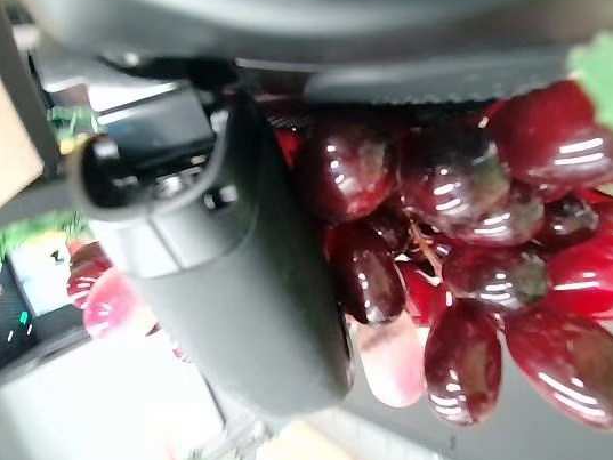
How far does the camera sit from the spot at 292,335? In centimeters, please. about 7.3 cm
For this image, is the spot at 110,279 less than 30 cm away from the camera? yes
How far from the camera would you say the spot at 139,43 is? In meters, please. about 0.049 m
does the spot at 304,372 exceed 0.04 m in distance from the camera yes
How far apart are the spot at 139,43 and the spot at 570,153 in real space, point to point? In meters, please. about 0.080 m
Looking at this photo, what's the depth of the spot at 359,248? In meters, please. about 0.084 m
